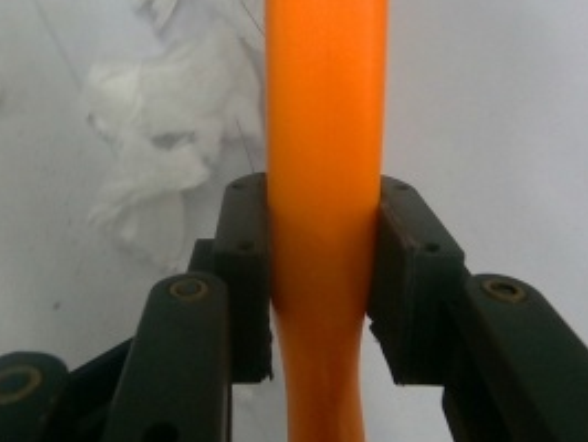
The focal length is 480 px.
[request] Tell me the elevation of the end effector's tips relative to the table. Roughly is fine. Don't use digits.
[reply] seventy-three millimetres
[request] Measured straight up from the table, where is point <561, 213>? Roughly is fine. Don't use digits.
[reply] zero millimetres
